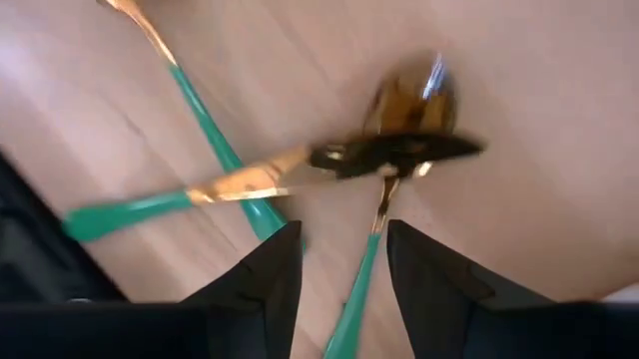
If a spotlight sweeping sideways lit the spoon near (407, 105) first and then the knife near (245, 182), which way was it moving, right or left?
Left.
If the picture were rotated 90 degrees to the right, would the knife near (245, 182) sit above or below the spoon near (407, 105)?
Above.
